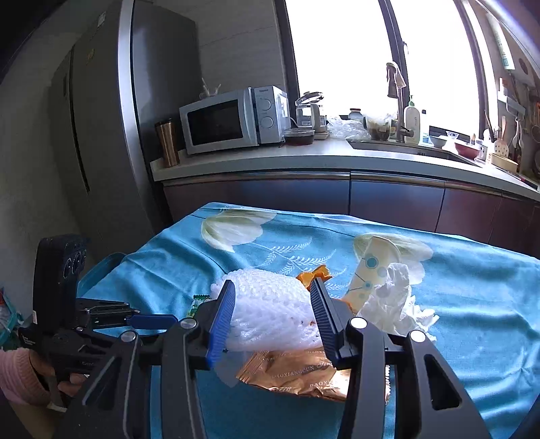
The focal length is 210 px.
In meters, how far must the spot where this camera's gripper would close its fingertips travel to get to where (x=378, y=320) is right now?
0.09

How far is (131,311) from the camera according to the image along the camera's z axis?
0.18 metres

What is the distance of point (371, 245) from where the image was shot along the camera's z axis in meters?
0.19

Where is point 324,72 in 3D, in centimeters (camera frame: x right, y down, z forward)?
(31.0, -93.6, 90.8)

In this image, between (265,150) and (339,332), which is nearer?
(339,332)

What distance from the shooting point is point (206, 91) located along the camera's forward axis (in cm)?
85.1

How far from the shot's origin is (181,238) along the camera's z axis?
1.289 feet

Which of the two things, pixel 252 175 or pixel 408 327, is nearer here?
pixel 408 327

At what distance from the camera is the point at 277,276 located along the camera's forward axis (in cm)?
15.8

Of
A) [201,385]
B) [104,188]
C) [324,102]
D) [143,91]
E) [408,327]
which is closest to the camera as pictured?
[408,327]

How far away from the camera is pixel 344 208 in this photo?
62.6 centimetres

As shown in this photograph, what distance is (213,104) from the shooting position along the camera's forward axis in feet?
2.34

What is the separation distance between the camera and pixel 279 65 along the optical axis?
862 mm

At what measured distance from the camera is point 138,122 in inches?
24.48

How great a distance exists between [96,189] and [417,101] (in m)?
1.77

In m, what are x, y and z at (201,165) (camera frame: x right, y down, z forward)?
(-0.246, -0.242, 0.676)

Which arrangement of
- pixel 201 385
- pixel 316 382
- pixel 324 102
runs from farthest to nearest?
pixel 324 102
pixel 201 385
pixel 316 382

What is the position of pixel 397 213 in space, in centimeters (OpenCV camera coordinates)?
(40.5, -6.7, 57.9)

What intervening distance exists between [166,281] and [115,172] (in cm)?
71.6

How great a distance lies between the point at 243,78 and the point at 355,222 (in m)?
1.09

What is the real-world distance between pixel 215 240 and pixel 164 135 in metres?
0.61

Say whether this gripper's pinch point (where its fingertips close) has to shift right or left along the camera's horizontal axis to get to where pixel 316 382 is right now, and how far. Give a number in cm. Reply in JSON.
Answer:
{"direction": "right", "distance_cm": 2.7}

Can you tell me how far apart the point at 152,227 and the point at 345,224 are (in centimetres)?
77.1

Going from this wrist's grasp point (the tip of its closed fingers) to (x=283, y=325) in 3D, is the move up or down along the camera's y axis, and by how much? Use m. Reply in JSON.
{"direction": "down", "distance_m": 0.023}

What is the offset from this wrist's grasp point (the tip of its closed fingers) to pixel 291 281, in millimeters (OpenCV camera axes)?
(14, -1, 26)

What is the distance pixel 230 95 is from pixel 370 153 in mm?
564

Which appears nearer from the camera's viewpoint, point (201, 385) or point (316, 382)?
point (316, 382)
